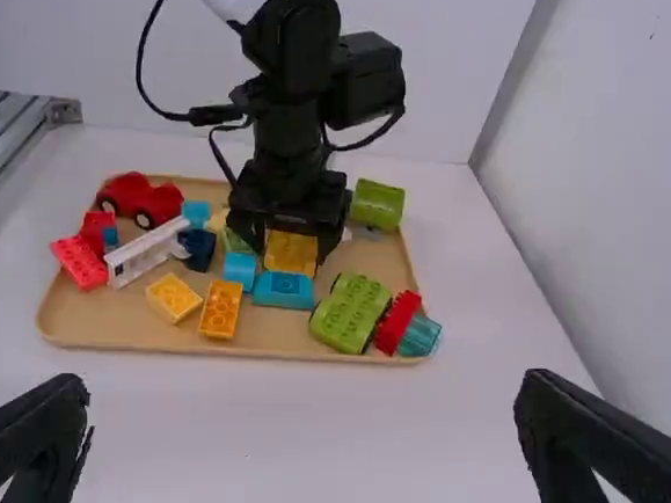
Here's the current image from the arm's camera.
Would the gripper have to move left or right to meet the turquoise brick at <282, 289>? Reply in plain English.
Answer: That's left.
The gripper needs to line up with the wooden tray at <74, 318>; what side-to-side move does that take? Reply in plain English.
Answer: Estimate: 21.5 centimetres to the left.
Along the approach direction, how far must the gripper still advance to reach the wooden tray at <74, 318>? Reply in plain English.
Answer: 27.5 centimetres more.
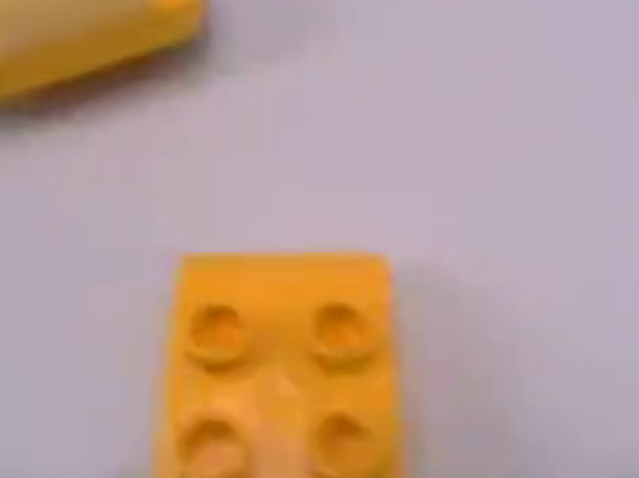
The gripper needs to line up with the small yellow block at <278, 405>; what side-to-side move does that take? Reply in plain English.
Answer: Estimate: 0.4 centimetres to the left.
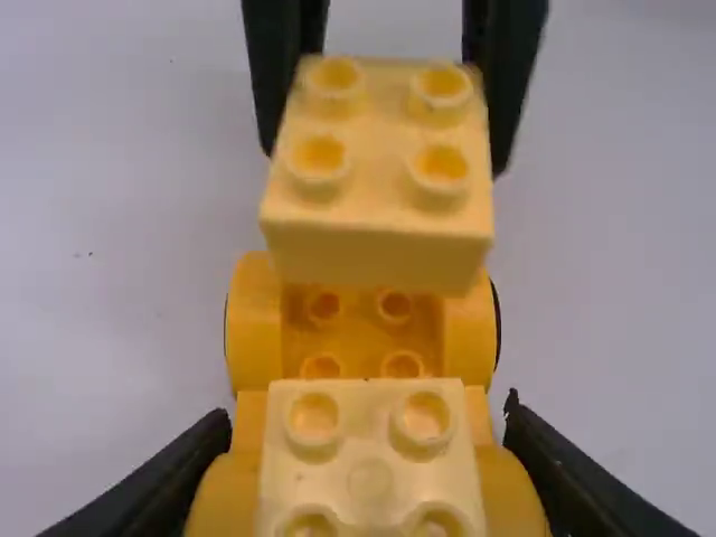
The gripper needs to line up with the raised brick at <378, 248>; what side-to-side move does that take? Reply in plain English.
Answer: Estimate: 0.1 centimetres to the right.
